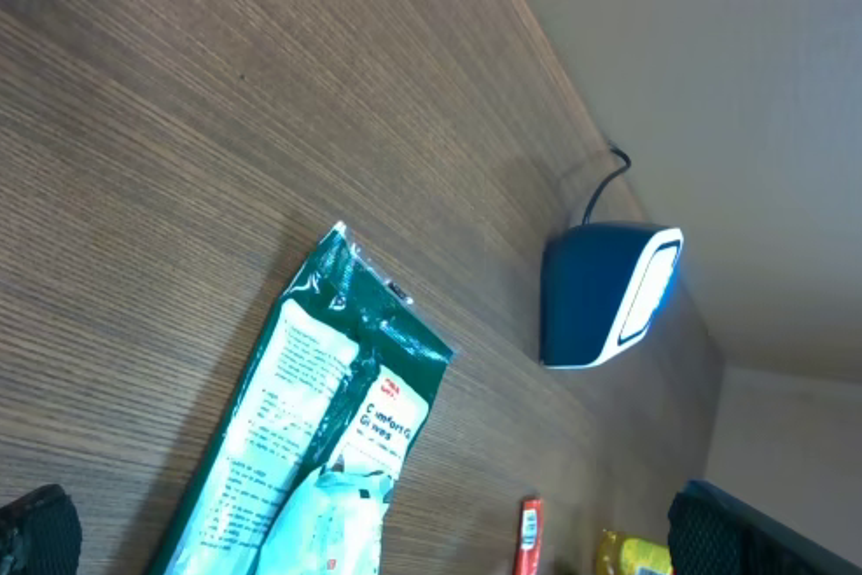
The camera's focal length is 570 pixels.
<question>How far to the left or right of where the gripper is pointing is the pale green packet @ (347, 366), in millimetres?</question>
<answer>left: 14 mm</answer>
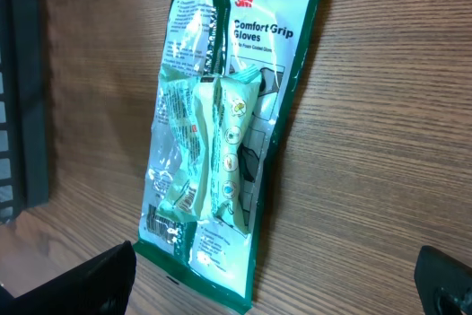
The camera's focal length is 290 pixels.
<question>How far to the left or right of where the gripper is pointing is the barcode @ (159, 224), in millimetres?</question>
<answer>left: 109 mm</answer>
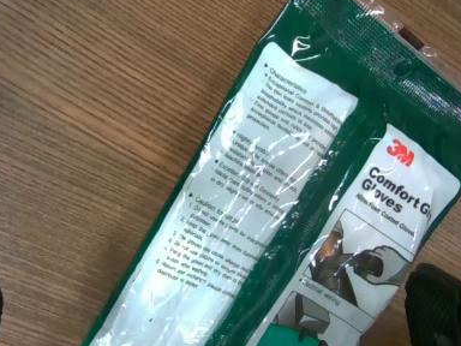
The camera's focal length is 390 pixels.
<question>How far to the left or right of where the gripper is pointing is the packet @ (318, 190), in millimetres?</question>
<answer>right: 55 mm</answer>
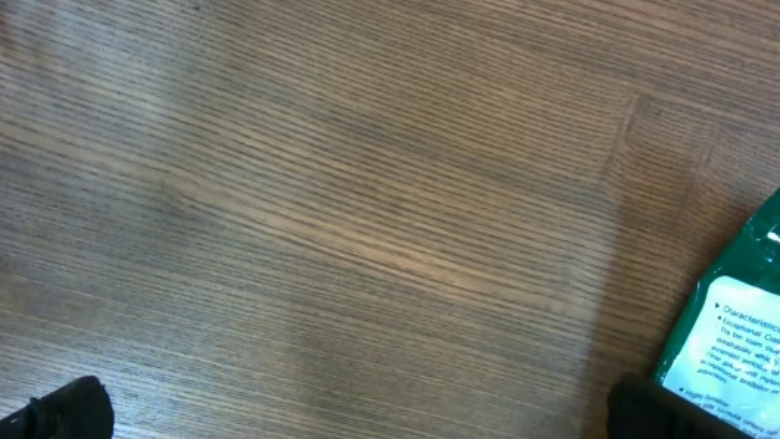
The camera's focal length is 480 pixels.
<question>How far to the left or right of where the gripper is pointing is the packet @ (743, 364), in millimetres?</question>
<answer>right: 150 mm</answer>
